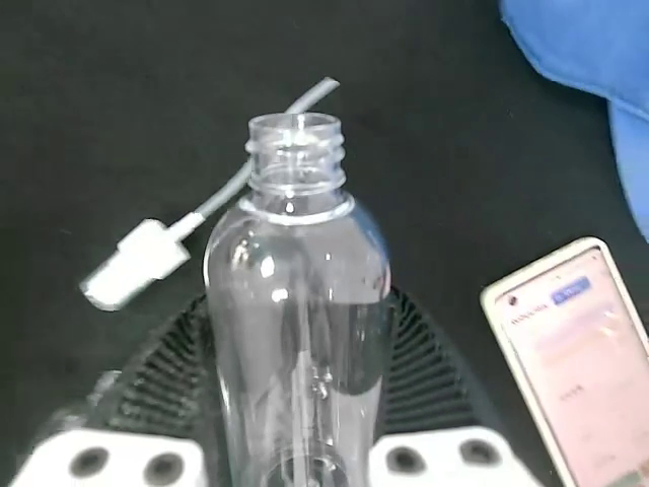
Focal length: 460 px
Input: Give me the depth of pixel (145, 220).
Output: around 218 millimetres
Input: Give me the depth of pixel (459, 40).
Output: around 244 millimetres
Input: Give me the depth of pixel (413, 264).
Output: around 233 millimetres
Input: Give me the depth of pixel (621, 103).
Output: around 243 millimetres
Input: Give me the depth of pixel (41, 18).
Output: around 217 millimetres
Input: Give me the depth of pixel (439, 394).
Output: around 91 millimetres
